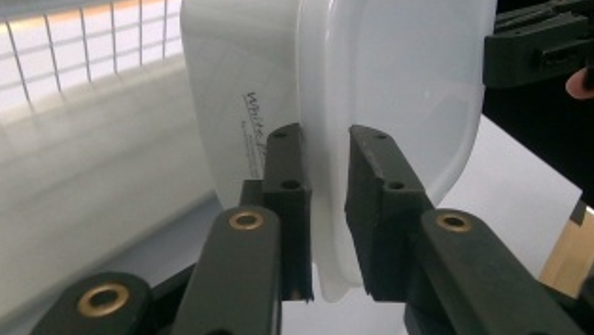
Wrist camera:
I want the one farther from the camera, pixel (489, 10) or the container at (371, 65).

pixel (489, 10)

